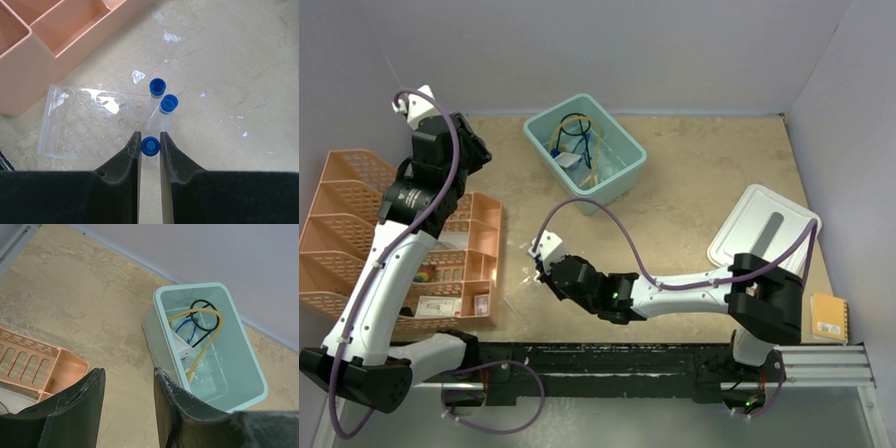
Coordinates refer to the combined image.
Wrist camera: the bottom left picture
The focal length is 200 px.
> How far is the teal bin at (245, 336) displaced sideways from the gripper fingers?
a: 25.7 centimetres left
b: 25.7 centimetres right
b
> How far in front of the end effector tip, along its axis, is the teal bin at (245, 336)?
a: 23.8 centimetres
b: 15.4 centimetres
a
